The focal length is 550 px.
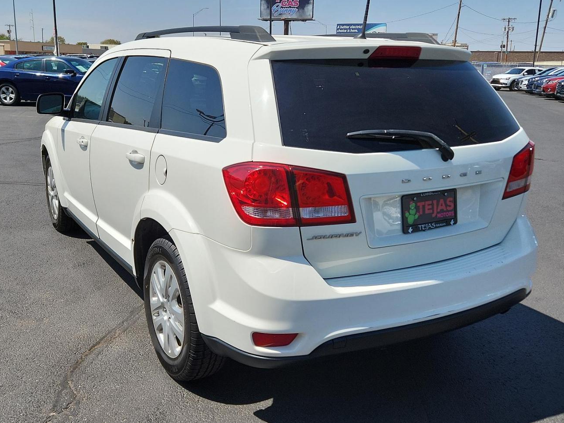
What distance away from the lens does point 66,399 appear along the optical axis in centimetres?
286

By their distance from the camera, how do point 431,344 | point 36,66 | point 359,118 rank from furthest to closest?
point 36,66 → point 431,344 → point 359,118

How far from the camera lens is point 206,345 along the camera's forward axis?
269 cm

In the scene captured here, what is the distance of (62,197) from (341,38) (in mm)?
3215

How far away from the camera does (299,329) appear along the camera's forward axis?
7.62 ft

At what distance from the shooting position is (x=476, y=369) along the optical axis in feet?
10.6

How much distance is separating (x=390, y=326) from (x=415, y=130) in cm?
91

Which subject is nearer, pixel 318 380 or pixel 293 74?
pixel 293 74

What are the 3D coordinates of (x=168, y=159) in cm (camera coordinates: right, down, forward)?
(-60, -27, 290)

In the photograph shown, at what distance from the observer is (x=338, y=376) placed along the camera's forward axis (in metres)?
3.14

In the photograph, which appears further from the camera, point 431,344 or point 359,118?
point 431,344

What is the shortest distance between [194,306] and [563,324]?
2.63m

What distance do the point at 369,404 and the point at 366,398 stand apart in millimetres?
51

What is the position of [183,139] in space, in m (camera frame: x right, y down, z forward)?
(-0.51, -0.37, 2.86)

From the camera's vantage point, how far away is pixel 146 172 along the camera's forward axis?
3.13 metres

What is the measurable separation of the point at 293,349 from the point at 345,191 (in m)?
0.71

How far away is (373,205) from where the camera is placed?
8.02 feet

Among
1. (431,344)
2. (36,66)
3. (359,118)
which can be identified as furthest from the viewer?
(36,66)

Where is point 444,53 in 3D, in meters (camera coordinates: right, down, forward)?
(0.85, -0.83, 2.89)

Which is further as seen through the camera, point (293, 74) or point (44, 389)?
point (44, 389)

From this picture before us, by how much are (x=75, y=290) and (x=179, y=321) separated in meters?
1.73

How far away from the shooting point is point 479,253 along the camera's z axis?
283 cm

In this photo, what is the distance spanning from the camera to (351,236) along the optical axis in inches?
94.3
